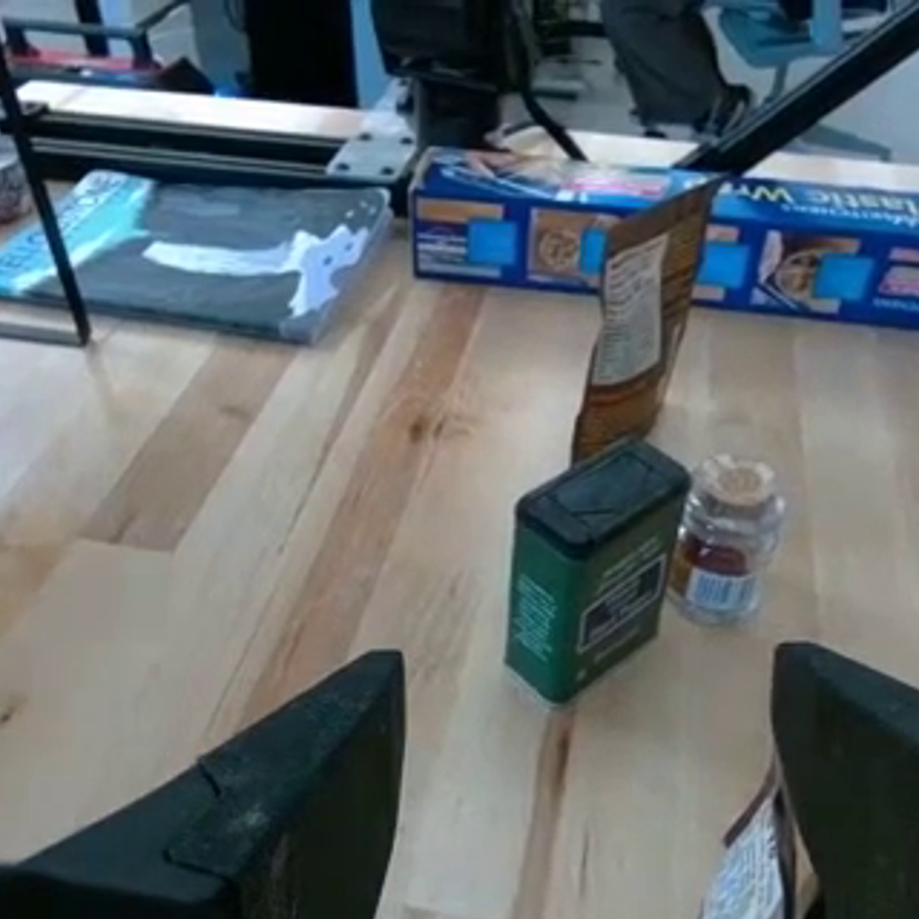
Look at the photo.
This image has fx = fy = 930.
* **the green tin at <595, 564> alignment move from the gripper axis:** Right 2.1 cm, down 5.7 cm.
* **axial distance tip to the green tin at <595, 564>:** 17.6 cm.
